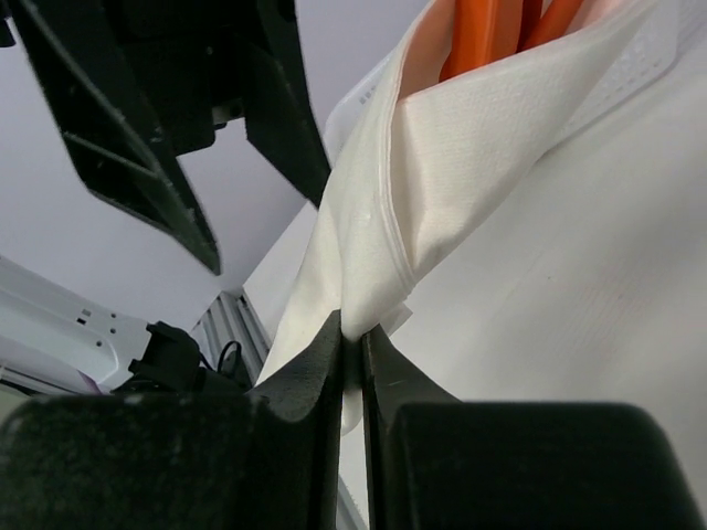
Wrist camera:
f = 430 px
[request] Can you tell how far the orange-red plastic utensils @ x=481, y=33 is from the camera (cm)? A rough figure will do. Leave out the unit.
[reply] 9
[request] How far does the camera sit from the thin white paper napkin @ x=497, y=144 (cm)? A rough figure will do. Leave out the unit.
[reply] 9
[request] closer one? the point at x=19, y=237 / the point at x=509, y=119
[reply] point at x=509, y=119
